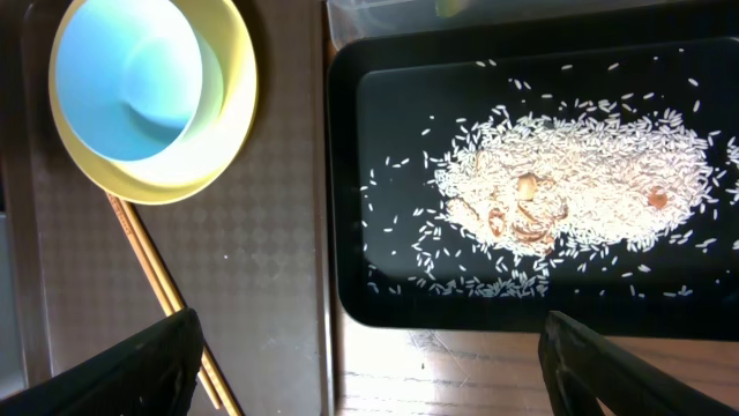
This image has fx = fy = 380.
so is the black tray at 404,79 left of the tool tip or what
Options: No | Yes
No
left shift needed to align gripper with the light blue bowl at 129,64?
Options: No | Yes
Yes
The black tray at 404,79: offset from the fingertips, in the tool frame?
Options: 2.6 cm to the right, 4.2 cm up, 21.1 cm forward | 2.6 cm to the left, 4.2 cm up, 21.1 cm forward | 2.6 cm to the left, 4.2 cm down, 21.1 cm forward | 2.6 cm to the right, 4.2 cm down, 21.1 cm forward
2.6 cm to the right, 4.2 cm up, 21.1 cm forward
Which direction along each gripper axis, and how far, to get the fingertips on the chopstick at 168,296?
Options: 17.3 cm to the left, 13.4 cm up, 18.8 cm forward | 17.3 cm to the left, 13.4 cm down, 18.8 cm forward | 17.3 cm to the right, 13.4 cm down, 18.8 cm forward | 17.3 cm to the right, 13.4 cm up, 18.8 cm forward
17.3 cm to the left, 13.4 cm down, 18.8 cm forward
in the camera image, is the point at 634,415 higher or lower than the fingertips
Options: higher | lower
lower
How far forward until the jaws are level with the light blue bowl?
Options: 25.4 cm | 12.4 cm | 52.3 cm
25.4 cm
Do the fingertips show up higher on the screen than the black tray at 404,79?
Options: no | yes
no
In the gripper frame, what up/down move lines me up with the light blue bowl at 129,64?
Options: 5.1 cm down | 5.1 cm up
5.1 cm up
